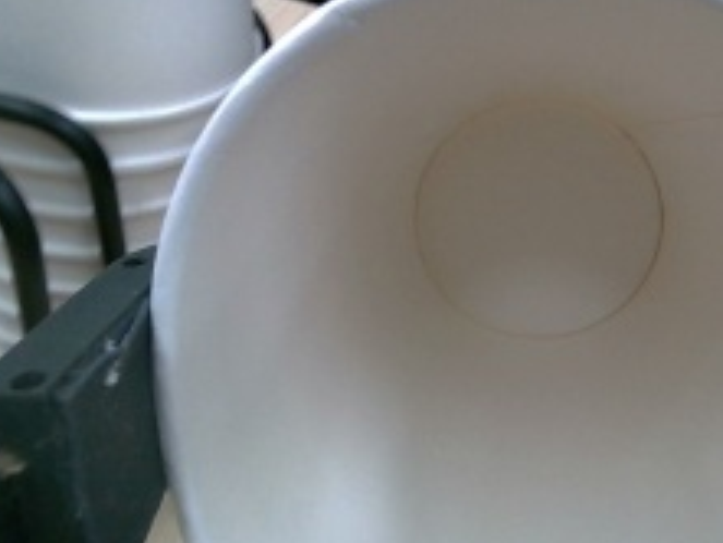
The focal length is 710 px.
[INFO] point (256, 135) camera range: 7.6 cm.
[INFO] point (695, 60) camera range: 7.5 cm.
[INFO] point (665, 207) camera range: 12.7 cm.
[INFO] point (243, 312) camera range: 9.0 cm.
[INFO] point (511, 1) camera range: 7.2 cm.
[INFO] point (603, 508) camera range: 10.1 cm.
